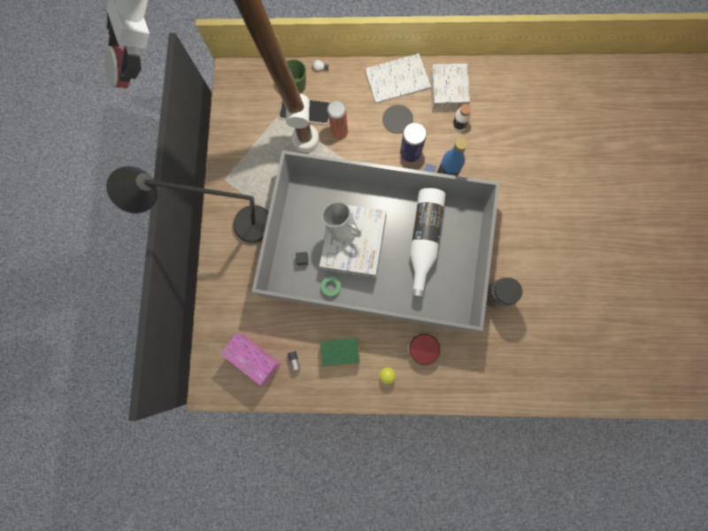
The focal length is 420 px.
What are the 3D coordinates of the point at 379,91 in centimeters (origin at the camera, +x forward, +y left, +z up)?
(131.8, -7.8, 54.1)

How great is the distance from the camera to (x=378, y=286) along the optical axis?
3.987 feet

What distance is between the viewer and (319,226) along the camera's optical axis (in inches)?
49.36

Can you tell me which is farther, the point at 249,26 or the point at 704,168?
the point at 704,168

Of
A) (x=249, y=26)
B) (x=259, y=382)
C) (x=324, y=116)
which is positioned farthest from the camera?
(x=324, y=116)

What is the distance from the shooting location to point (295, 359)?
1164 millimetres

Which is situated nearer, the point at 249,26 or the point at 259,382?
the point at 249,26

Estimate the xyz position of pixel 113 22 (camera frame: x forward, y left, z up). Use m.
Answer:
(0.849, 0.481, 0.487)

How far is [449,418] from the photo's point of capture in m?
1.722

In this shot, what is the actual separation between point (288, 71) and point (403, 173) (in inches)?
15.67

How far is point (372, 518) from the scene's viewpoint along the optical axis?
166.2cm

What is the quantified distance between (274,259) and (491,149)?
732mm

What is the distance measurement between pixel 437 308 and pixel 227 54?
1.042 m

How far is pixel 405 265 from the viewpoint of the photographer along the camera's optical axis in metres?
1.224

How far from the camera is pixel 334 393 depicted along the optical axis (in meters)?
1.168

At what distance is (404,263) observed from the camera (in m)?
1.225

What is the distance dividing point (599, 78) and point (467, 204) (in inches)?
23.30

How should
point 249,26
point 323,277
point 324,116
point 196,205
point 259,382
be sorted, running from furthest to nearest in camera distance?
point 196,205 → point 324,116 → point 323,277 → point 259,382 → point 249,26

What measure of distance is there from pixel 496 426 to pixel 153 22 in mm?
2466

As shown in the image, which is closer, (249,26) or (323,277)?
(249,26)

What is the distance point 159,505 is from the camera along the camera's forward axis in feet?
5.558

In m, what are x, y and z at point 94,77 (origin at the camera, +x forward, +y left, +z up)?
(2.063, 1.263, 0.915)

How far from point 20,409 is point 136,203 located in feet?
4.580
